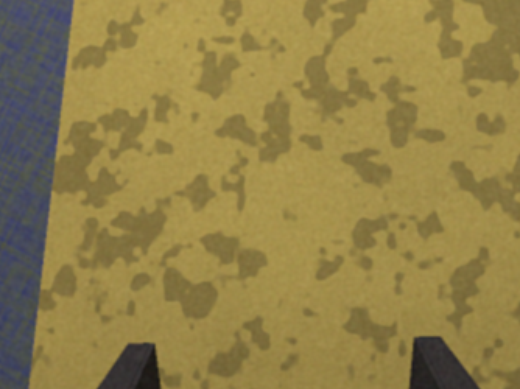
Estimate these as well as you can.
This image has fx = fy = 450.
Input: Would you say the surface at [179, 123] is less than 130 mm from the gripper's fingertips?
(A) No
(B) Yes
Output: (B) Yes
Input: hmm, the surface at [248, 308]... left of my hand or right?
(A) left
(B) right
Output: (A) left
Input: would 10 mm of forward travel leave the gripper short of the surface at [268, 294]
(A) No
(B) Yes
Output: (B) Yes
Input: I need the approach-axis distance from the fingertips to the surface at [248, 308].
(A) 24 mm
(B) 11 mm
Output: (A) 24 mm
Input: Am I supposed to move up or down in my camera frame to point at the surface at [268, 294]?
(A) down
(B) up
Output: (B) up
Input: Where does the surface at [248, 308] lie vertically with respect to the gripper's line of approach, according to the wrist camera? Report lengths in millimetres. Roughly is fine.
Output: Up: 6 mm.
